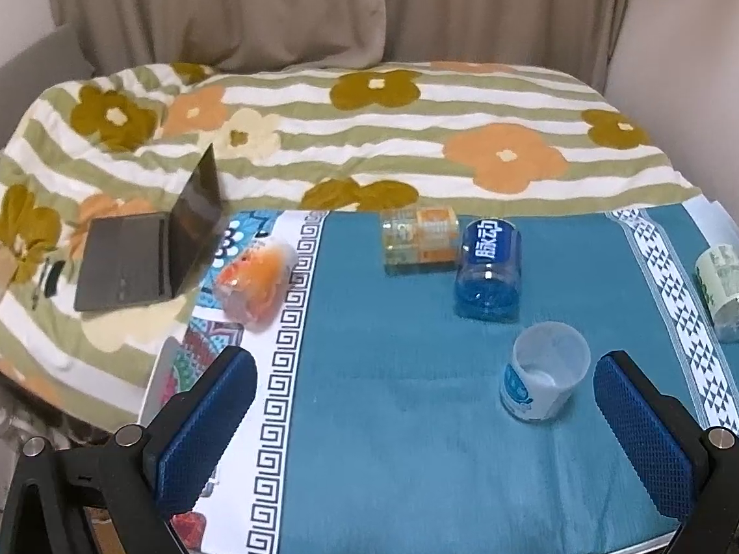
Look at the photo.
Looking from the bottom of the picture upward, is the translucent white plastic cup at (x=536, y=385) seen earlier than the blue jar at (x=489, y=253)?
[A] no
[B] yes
[B]
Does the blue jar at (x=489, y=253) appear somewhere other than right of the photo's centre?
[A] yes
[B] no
[B]
